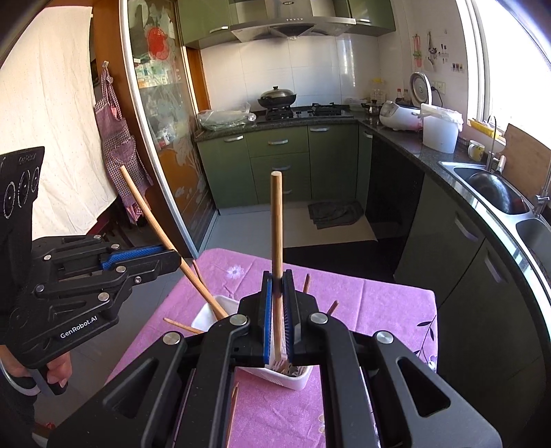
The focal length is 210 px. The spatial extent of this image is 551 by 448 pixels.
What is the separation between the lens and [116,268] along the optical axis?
106mm

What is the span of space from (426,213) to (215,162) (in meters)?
1.523

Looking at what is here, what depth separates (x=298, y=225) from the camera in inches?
68.16

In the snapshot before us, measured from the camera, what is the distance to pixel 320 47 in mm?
1402

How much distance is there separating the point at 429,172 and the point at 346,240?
3.062 feet

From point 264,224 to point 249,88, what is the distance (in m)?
1.303

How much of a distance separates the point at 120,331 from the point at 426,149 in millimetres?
2180

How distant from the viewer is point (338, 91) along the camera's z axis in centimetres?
167.0

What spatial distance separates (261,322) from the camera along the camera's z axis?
8.1cm

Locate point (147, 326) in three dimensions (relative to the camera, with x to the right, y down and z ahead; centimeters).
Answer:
(-28.8, 22.5, 38.2)

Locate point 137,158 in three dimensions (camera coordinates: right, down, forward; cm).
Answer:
(-81.2, -41.0, 102.6)

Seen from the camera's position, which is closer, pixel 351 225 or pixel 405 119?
pixel 405 119

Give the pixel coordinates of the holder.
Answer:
(207, 315)

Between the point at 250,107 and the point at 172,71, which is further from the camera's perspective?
the point at 250,107

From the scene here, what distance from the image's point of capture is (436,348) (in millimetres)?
256

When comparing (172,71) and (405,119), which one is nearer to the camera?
(405,119)

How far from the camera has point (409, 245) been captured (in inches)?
35.43

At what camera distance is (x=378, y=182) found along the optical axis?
1.225 metres
